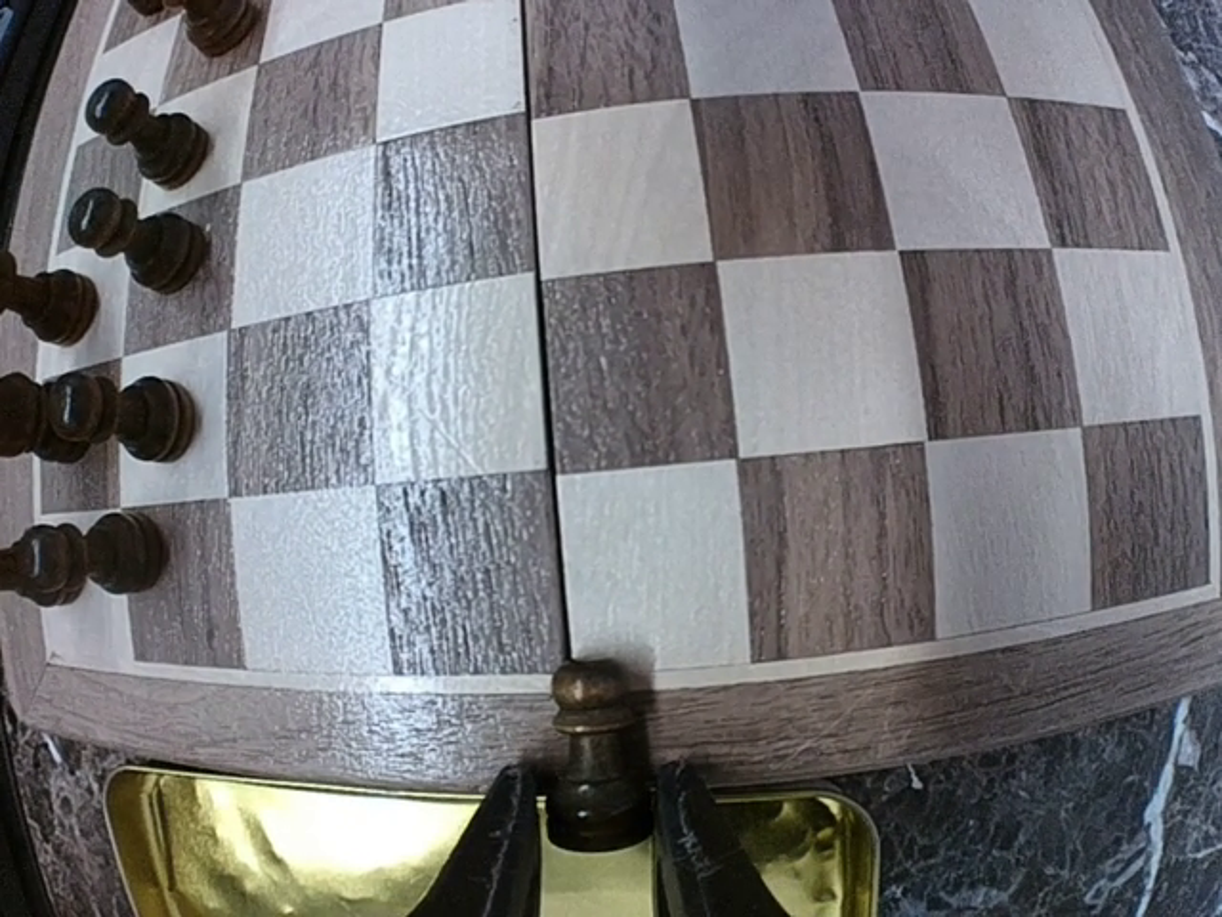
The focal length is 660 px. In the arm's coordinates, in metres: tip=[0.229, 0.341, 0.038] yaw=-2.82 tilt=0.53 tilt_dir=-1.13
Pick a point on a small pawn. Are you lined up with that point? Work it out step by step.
Small pawn: at (58, 304)
Where the gripper would land: (595, 792)
Error right in the picture ≈ -0.111 m
Error up in the picture ≈ 0.085 m
Picture right, in the arm's axes = (cos(yaw), sin(yaw)) = (cos(-2.82), sin(-2.82)) = (-0.949, -0.316)
Picture up, in the arm's axes = (-sin(yaw), cos(yaw)) = (0.316, -0.949)
Move = error right × picture right + error up × picture up = -0.111 × (-0.949, -0.316) + 0.085 × (0.316, -0.949) = (0.132, -0.046) m
Goal = tip + move = (0.229, 0.341) + (0.132, -0.046) = (0.361, 0.295) m
Length of the move = √(0.132² + (-0.046)²) = 0.140 m
Lined up (within 0.02 m)? 0.140 ≥ 0.02, so no
